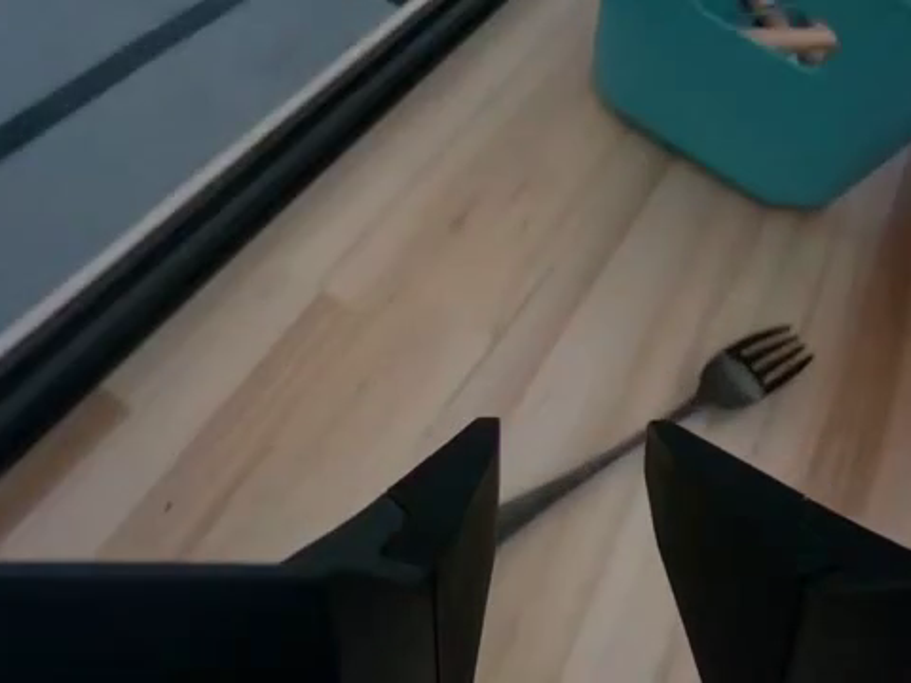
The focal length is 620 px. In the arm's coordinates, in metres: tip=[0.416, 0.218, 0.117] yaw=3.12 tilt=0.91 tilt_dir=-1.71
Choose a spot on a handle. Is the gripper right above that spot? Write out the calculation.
Handle: at (555, 490)
Going straight down, the gripper lands at: (505, 584)
Offset right in the picture ≈ 0.018 m
Offset up in the picture ≈ 0.034 m
Picture right, in the arm's axes = (cos(yaw), sin(yaw)) = (cos(3.12), sin(3.12)) = (-1.000, 0.022)
Picture up, in the arm's axes = (-sin(yaw), cos(yaw)) = (-0.022, -1.000)
Move = offset right * picture right + offset up * picture up = 0.018 * (-1.000, 0.022) + 0.034 * (-0.022, -1.000) = (-0.019, -0.034) m
Target = tip + move = (0.416, 0.218) + (-0.019, -0.034) = (0.397, 0.184) m
Length of the move = sqrt((-0.019)^2 + (-0.034)^2) = 0.039 m
Lined up (within 0.02 m)? 0.039 >= 0.02, so no
